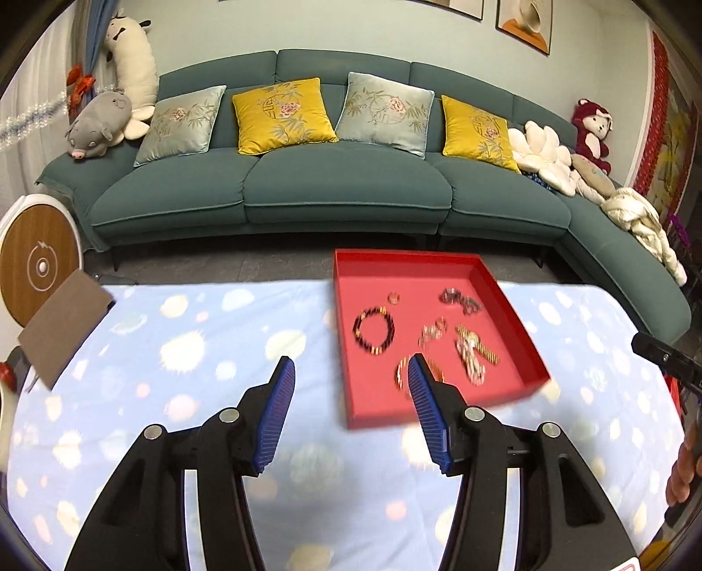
**Question:** Are the camera and the point at x=567, y=267 separated by more than 3000 millimetres?
**Answer:** No

**Question:** From the viewpoint of this shot, is the point at x=368, y=341 under 700 millimetres away?
**Answer:** Yes

**Question:** Say which is nearer to the lens: the point at x=232, y=418 or the point at x=527, y=169.
**Answer:** The point at x=232, y=418

**Question:** Checking: how far is the point at x=531, y=160 from my camera right now?
**Answer:** 1078 millimetres

